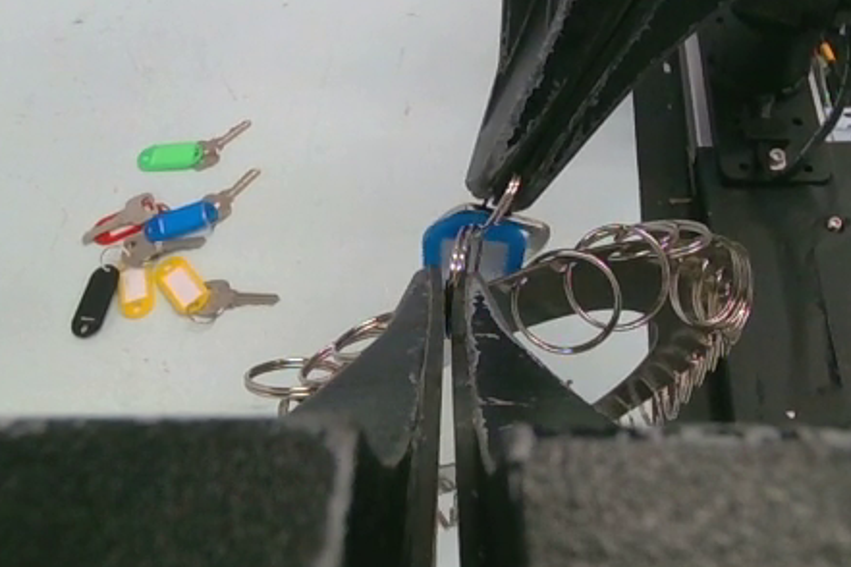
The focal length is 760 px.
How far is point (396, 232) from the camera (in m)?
0.493
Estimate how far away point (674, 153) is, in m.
0.532
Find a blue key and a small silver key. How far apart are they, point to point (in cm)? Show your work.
Blue key: pixel (199, 215), depth ≈ 49.9 cm
Small silver key: pixel (211, 147), depth ≈ 54.3 cm
Offset in the image plane ≈ 4.8 cm
Depth offset = 54.3 - 49.9 = 4.4 cm
Straight-line distance = √(offset in the image plane² + depth offset²) = √(4.8² + 4.4²) = 6.5 cm
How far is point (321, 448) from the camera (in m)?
0.035
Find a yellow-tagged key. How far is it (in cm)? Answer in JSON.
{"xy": [176, 276], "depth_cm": 48.0}
